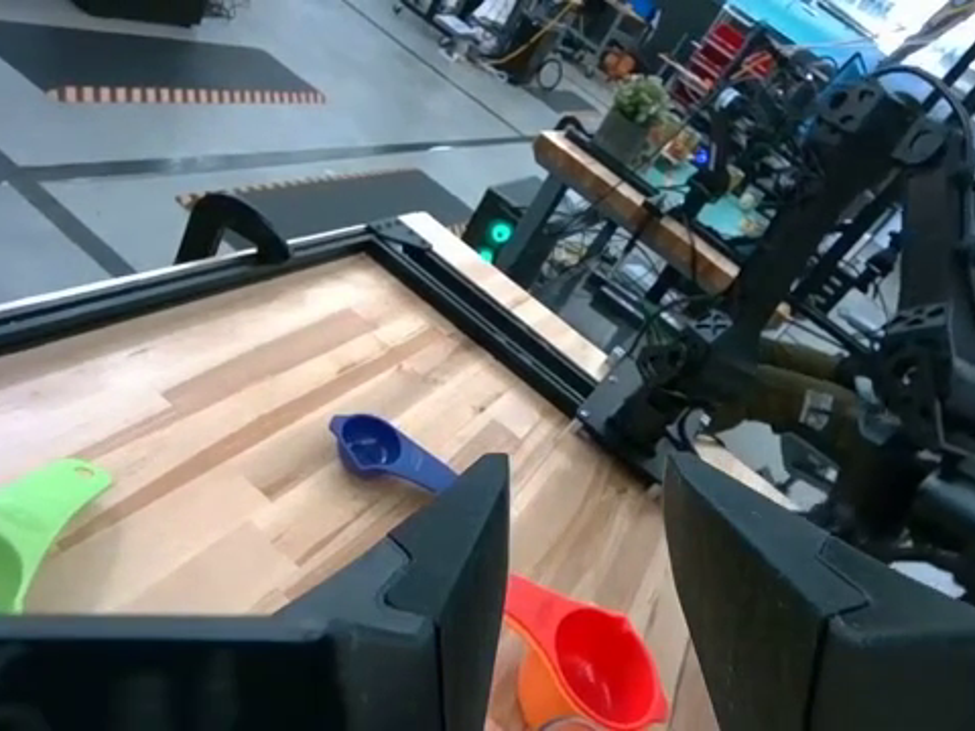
Question: Which direction should a lid resting on the red measuring cup at column 586, row 677 be shifted in the image to cover the blue measuring cup at column 378, row 453 instead, right or left?
Options: right | left
Answer: left

Question: If you crop this photo a little at a time from the top edge, which of the blue measuring cup at column 378, row 453 or the red measuring cup at column 586, row 677 gets cut off first?
Options: the blue measuring cup | the red measuring cup
Answer: the blue measuring cup

Question: Taking horizontal pixel position as a number rising toward the right, does the blue measuring cup at column 378, row 453 score higher than the red measuring cup at column 586, row 677?
Options: no | yes
Answer: no

